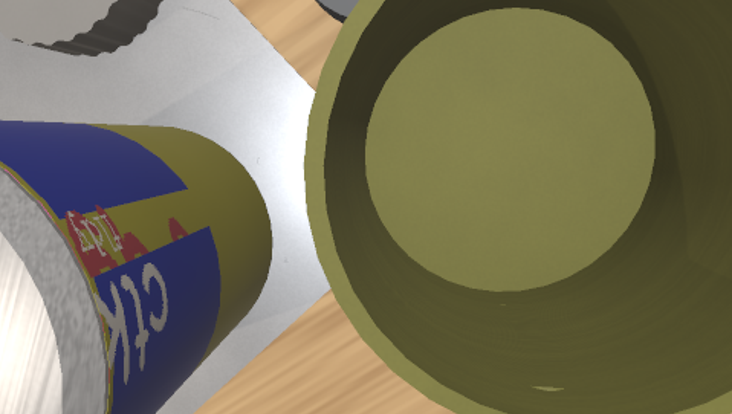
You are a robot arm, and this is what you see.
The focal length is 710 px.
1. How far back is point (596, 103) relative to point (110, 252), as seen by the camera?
~9.5 cm
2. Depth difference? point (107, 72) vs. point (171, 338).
~8.9 cm
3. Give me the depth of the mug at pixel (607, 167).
~19.4 cm
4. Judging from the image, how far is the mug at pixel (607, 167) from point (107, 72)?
~14.2 cm
